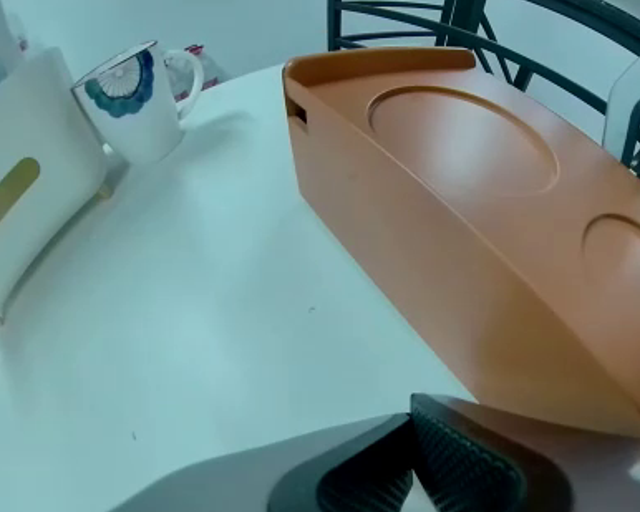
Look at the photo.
Input: The spot at pixel x=410, y=242 is it farther from camera than the spot at pixel x=476, y=204? Write 1 for yes and 0 for no.
Output: 1
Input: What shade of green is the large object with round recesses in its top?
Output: It's orange-brown, not green
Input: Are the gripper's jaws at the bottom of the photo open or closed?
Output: Closed
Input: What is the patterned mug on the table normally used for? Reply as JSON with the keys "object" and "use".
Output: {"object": "mug", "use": "drinking hot or cold beverages"}
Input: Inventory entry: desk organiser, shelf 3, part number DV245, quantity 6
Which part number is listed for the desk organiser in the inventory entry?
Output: The desk organiser's part number is DV245.
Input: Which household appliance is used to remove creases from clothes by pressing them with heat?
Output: An iron
